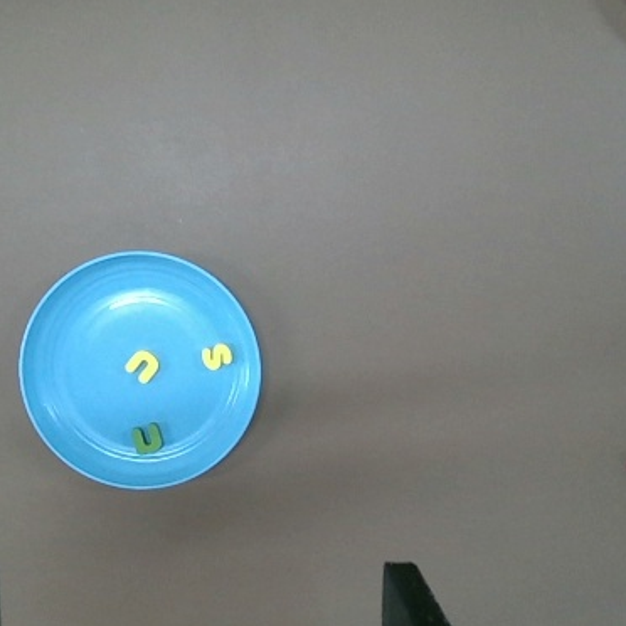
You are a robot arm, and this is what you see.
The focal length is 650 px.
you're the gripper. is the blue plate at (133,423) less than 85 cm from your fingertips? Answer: yes
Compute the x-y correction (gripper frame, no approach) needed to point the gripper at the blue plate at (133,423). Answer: 7.5 cm left / 5.0 cm down
